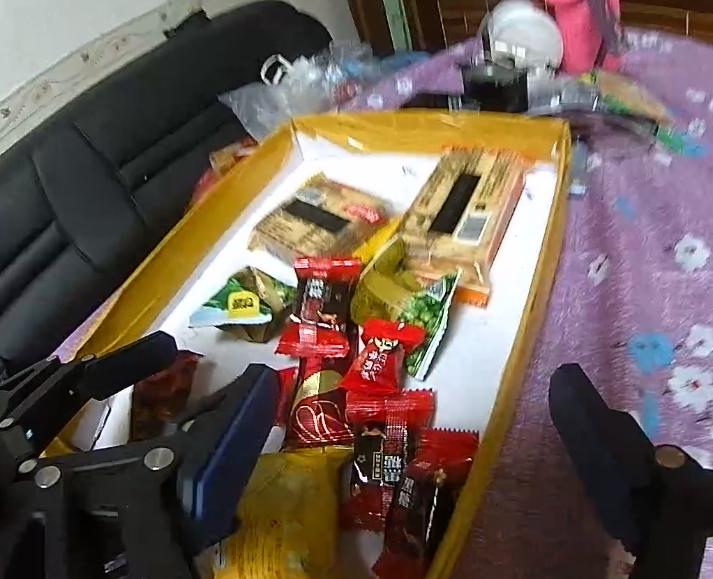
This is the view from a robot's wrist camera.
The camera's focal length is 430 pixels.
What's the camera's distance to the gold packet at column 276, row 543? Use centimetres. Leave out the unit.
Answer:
13.1
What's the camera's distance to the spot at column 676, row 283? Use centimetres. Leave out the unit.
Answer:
18.5
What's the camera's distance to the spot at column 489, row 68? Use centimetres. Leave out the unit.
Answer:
32.5
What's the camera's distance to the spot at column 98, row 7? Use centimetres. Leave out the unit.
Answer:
91.7
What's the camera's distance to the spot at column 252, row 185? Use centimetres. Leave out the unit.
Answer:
32.8
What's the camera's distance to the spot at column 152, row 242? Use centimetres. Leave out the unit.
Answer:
98.0
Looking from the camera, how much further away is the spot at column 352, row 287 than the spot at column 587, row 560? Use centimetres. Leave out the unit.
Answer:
10.9
